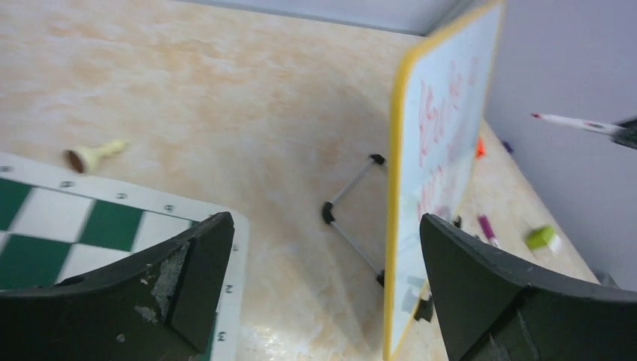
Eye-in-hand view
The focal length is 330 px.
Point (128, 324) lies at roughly 7.2 cm from the camera.
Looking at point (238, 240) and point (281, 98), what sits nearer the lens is point (238, 240).
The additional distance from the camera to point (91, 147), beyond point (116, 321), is 19.2 cm.
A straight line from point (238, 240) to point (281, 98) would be 19.9 cm long.
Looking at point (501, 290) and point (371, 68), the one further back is point (371, 68).
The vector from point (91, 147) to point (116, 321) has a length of 24.7 cm.
